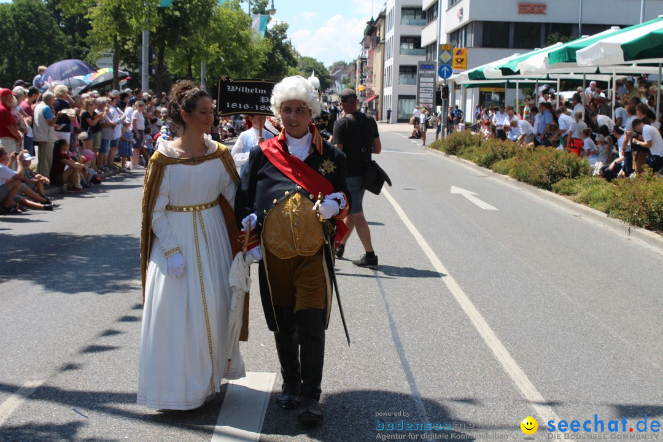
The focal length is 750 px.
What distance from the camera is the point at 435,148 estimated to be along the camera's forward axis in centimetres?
3134

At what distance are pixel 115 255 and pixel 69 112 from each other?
6.90 m

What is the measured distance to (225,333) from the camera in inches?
172

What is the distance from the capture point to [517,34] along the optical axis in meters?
51.5

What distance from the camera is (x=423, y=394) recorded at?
185 inches

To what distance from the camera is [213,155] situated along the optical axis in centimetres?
434

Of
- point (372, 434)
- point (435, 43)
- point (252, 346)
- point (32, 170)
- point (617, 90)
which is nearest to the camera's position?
point (372, 434)

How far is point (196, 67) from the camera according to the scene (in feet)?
147

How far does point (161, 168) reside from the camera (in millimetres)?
4234

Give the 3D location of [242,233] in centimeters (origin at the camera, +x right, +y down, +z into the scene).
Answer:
(-52, 7, 436)

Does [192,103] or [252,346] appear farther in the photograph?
[252,346]

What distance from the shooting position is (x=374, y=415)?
4.37 m

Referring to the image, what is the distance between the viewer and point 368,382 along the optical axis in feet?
16.1

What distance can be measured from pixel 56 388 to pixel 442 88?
101ft

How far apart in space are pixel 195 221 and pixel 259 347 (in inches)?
65.5

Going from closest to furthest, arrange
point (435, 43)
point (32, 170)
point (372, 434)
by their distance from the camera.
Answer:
point (372, 434) → point (32, 170) → point (435, 43)

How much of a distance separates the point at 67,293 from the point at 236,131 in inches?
1395

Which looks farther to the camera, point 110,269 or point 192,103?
point 110,269

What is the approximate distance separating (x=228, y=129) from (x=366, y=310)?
102ft

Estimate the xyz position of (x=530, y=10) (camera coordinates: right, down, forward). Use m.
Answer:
(13.47, -14.26, 50.53)

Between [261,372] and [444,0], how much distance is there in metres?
60.1

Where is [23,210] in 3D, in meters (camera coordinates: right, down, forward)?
(-5.14, -0.18, 12.48)

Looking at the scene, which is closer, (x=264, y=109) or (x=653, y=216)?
(x=264, y=109)
